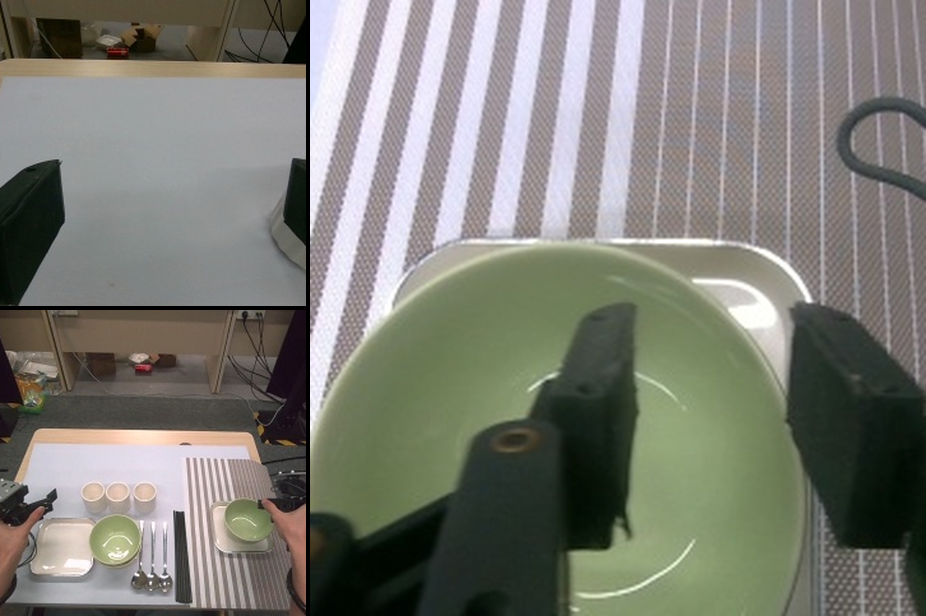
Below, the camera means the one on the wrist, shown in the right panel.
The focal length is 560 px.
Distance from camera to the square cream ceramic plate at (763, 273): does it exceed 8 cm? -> yes
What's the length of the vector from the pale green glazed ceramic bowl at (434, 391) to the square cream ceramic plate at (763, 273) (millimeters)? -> Roughly 114 mm in a straight line.
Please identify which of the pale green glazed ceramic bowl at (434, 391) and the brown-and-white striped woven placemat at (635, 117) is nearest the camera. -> Closer: the pale green glazed ceramic bowl
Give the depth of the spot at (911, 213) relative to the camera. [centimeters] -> About 21.3 cm from the camera.
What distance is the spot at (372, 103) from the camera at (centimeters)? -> Approximately 26.0 cm.
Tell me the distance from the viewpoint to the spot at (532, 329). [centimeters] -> 17.5 cm.
